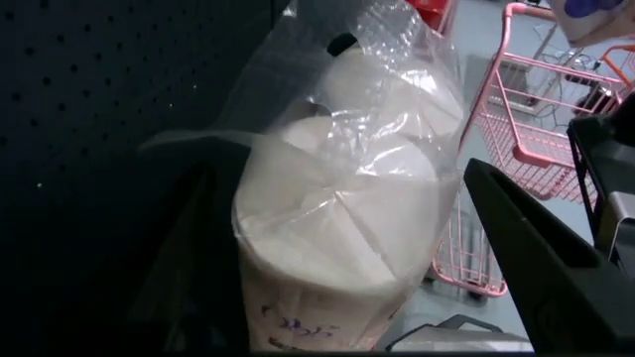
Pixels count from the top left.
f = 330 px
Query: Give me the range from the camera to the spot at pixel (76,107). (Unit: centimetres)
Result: About 30.3 centimetres from the camera.
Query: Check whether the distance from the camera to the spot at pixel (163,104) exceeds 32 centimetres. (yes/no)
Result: Yes
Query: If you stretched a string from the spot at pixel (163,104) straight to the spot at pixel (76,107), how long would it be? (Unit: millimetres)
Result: Straight line: 109 millimetres.
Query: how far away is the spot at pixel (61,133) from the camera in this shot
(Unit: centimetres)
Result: Roughly 29.6 centimetres from the viewpoint.
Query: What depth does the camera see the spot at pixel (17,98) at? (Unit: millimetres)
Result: 258 millimetres or so.
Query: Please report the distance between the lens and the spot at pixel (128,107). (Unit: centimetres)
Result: 35.8 centimetres, roughly.
